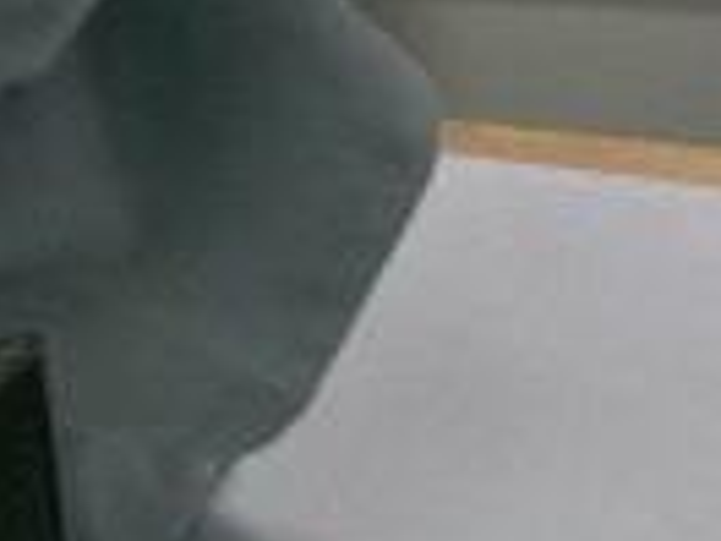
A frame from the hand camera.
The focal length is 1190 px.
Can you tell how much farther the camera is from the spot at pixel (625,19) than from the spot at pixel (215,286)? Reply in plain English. by 56.6 inches
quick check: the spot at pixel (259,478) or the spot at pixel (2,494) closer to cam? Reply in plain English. The spot at pixel (2,494) is in front.
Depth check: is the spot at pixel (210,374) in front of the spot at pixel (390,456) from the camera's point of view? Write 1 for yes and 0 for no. 1
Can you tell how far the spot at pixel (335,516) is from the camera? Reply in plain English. Around 13.8 inches.
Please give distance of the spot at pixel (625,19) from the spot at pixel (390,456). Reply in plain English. It's about 55.9 inches.
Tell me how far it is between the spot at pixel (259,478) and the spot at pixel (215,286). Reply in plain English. Just about 5.8 inches.
